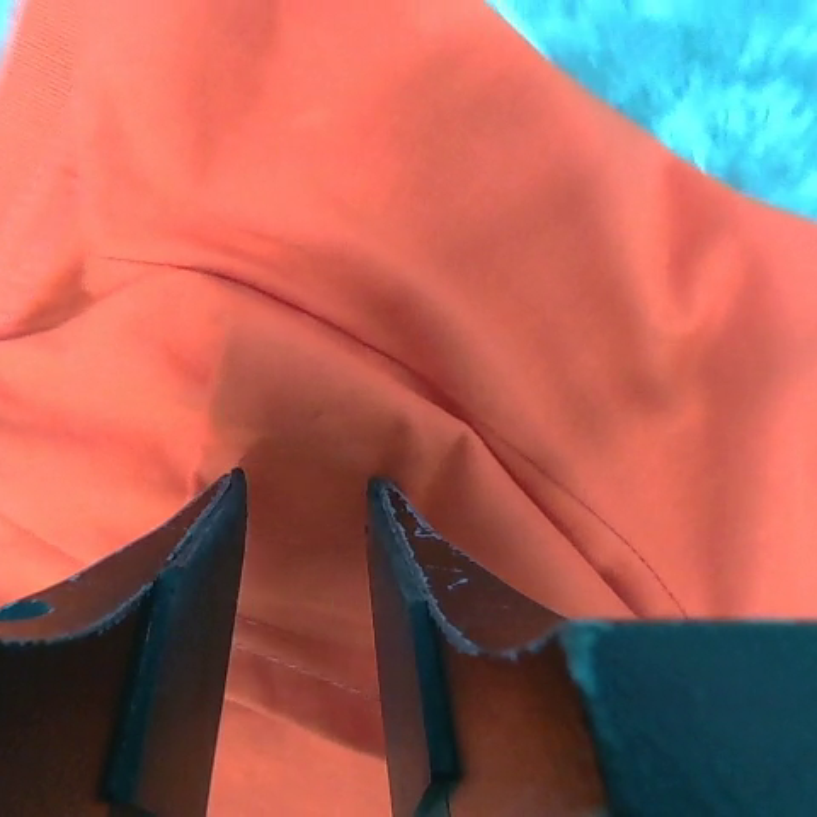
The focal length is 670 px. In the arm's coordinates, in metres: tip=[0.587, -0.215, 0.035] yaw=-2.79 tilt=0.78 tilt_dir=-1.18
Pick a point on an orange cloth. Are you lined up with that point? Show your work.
Orange cloth: at (320, 247)
Going straight down, the gripper lands at: (305, 489)
Error right in the image ≈ 0.003 m
Error up in the image ≈ 0.054 m
Image right, in the arm's axes = (cos(yaw), sin(yaw)) = (cos(-2.79), sin(-2.79)) = (-0.939, -0.344)
Image up, in the arm's axes = (-sin(yaw), cos(yaw)) = (0.344, -0.939)
Move = error right × image right + error up × image up = 0.003 × (-0.939, -0.344) + 0.054 × (0.344, -0.939) = (0.016, -0.052) m
New position = tip + move = (0.587, -0.215) + (0.016, -0.052) = (0.603, -0.267) m
Distance to move = √(0.016² + (-0.052)²) = 0.054 m
Lined up (within 0.02 m)? 0.054 ≥ 0.02, so no
